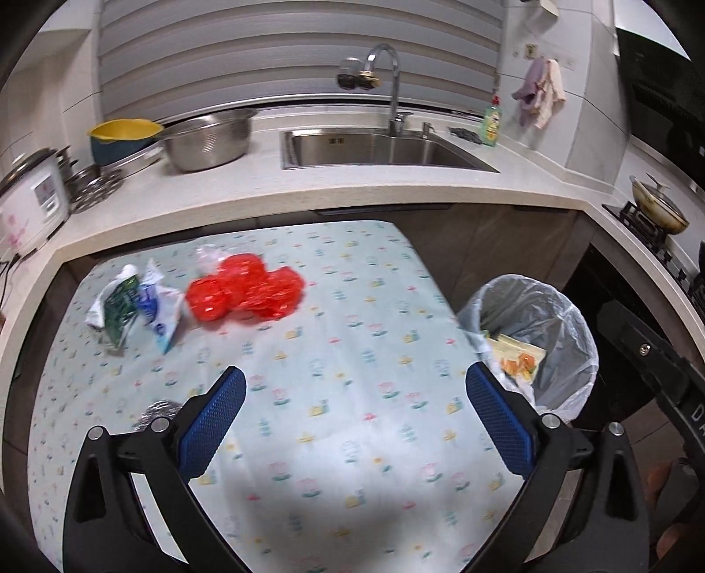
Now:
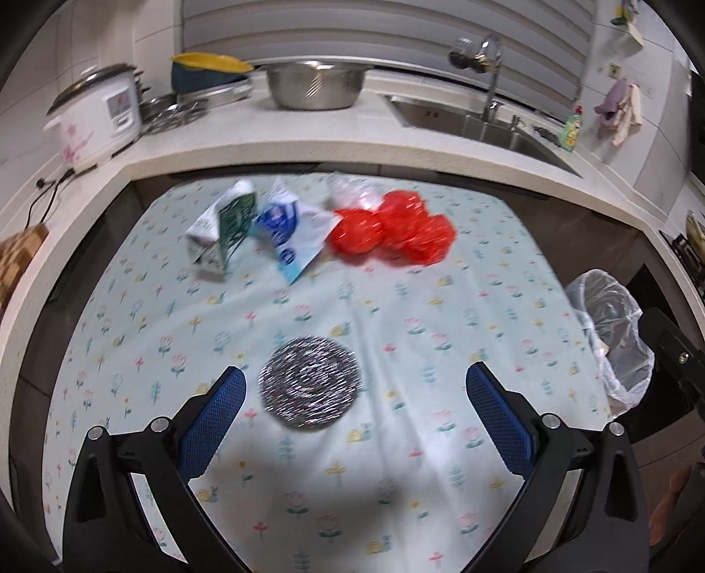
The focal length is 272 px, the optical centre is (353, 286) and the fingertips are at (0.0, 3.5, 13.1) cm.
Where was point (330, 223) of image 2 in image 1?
[178, 300]
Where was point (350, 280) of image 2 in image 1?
[208, 344]
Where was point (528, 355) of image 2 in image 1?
[385, 400]
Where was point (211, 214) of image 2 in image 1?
[97, 305]
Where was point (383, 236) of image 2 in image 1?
[225, 302]
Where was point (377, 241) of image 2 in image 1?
[222, 307]
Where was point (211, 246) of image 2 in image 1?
[102, 331]
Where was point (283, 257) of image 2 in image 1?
[158, 330]
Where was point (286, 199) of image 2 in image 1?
[151, 281]
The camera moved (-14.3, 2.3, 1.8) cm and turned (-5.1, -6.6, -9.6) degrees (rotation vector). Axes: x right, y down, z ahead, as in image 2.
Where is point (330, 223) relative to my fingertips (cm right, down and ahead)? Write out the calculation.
Match in image 1: (178, 300)
Lens distortion: too large to triangulate
Depth by eye ≈ 26.7 cm
Right of the camera = (x − centre x) × depth ÷ focal length = (330 − 353) × 26.7 ÷ 272 = -2.3 cm
Down from the camera = (y − centre y) × depth ÷ focal length = (223 − 286) × 26.7 ÷ 272 = -6.2 cm
Offset = (right, down, depth) − fingertips = (-2.3, -6.2, 26.7) − (0.0, 3.5, 13.1) = (-2.3, -9.7, 13.6) cm
Would the fingertips close on that exact spot? no
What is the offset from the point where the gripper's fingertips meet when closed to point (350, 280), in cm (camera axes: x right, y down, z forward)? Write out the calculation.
Match in image 1: (208, 344)
Lens distortion: too large to triangulate
Depth by eye ≈ 29.1 cm
Right of the camera = (x − centre x) × depth ÷ focal length = (350 − 353) × 29.1 ÷ 272 = -0.3 cm
Down from the camera = (y − centre y) × depth ÷ focal length = (280 − 286) × 29.1 ÷ 272 = -0.6 cm
Offset = (right, down, depth) − fingertips = (-0.3, -0.6, 29.1) − (0.0, 3.5, 13.1) = (-0.3, -4.1, 16.0) cm
Would the fingertips close on that exact spot? no
